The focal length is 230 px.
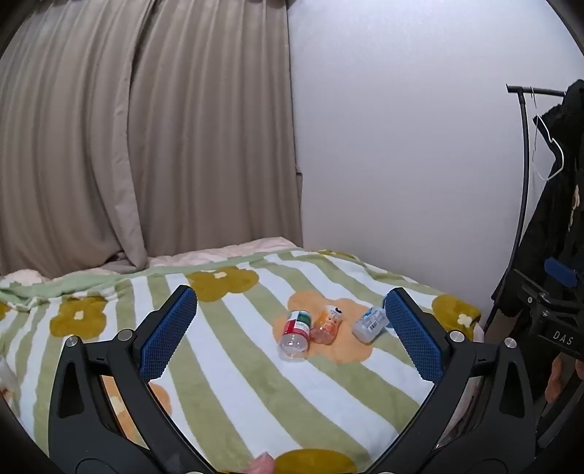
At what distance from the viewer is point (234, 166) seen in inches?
42.85

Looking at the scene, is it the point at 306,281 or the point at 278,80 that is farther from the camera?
the point at 278,80

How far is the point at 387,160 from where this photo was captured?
2.815ft

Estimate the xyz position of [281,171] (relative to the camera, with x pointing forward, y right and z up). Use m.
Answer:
(1.226, -0.054, 0.312)

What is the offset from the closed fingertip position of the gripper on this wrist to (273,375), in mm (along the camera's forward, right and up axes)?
(245, -34, -255)

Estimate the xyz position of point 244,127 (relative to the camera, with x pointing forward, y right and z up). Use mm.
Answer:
(1121, -255, 549)

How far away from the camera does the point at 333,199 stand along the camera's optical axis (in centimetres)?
110.3

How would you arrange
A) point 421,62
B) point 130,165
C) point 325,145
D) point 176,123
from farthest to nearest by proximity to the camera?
point 325,145
point 176,123
point 130,165
point 421,62

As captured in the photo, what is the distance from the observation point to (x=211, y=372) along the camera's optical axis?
37.4 cm

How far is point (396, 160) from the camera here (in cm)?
83.0

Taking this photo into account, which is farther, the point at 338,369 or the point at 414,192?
the point at 414,192

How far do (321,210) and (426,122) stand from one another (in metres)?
0.683

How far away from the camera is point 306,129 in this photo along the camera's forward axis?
1176mm

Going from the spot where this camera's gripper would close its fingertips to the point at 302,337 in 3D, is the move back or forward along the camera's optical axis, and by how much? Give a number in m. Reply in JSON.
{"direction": "forward", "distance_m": 0.306}

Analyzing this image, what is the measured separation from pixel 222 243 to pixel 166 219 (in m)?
0.310

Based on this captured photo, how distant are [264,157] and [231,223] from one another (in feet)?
1.273

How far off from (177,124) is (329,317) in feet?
3.431

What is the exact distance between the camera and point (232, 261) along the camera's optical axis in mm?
910

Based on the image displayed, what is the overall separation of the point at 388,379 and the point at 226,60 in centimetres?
154.5

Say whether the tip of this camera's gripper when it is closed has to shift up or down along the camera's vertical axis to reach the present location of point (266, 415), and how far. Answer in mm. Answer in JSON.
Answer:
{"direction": "down", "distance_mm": 283}

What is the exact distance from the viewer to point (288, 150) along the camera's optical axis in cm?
120.8

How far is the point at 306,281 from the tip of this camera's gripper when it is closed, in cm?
58.5

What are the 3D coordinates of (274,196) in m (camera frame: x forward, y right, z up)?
(1.206, -0.090, 0.171)

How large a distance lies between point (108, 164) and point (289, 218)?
0.972 metres

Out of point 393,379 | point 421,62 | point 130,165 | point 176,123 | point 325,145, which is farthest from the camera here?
point 325,145

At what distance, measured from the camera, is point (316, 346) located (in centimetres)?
45.1

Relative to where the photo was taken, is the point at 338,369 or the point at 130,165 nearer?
the point at 338,369
